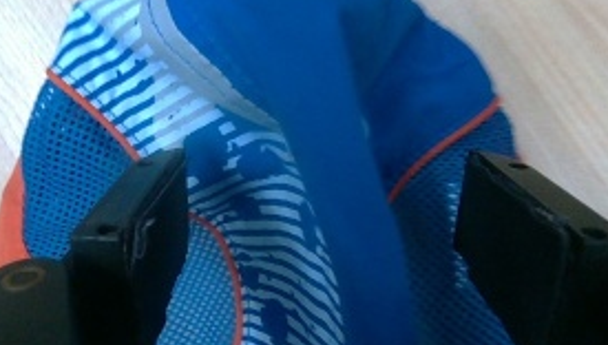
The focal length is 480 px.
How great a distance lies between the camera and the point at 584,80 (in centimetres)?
17.3

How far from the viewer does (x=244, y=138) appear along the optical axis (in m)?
0.108

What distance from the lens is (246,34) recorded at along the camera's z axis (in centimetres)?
8.3

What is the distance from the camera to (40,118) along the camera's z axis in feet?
0.372

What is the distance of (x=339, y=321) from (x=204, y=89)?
0.054 m

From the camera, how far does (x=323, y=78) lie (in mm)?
85

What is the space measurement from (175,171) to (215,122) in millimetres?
25

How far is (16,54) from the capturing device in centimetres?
16.2

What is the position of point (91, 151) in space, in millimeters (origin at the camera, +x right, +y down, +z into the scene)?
(-52, -5, 115)

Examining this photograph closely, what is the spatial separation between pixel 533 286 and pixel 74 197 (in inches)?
4.04

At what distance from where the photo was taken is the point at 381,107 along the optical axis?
0.113 m

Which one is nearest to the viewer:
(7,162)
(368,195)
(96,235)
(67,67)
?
(96,235)

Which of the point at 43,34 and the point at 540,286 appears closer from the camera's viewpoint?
the point at 540,286

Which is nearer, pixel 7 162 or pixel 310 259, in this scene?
pixel 310 259

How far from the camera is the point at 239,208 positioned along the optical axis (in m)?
0.119

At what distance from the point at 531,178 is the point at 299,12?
50 mm

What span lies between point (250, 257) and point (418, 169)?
0.047m

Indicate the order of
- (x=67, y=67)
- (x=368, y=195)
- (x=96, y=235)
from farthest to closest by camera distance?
(x=67, y=67) → (x=368, y=195) → (x=96, y=235)

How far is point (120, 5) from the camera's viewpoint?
0.101 metres

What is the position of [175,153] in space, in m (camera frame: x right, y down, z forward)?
(-0.029, -0.004, 0.106)

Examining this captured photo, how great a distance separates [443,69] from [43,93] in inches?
3.84

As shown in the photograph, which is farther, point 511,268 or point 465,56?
point 465,56

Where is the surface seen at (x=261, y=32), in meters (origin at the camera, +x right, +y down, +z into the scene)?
(-0.007, -0.025, 0.084)
